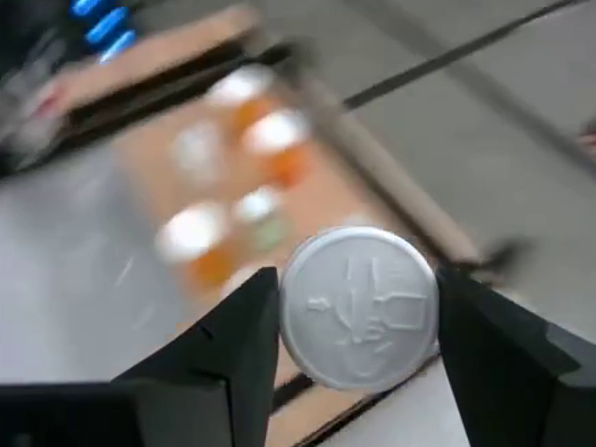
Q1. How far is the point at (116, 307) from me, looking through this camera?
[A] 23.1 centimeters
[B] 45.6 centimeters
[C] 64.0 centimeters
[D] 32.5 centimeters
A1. B

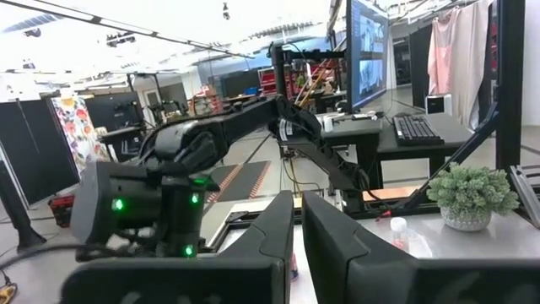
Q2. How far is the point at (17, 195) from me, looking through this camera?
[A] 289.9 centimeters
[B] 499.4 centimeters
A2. A

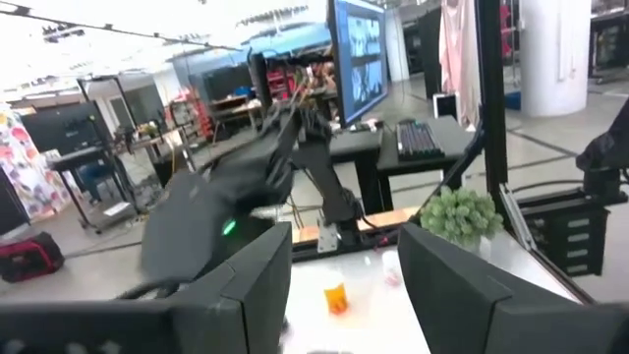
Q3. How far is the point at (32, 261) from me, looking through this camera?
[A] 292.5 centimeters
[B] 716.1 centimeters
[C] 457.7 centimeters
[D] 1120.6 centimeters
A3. A

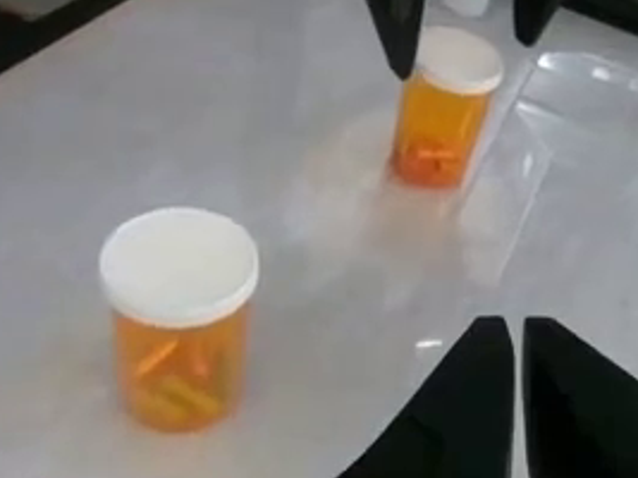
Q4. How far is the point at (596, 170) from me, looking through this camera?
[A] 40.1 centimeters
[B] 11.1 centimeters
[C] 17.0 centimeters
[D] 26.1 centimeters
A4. A

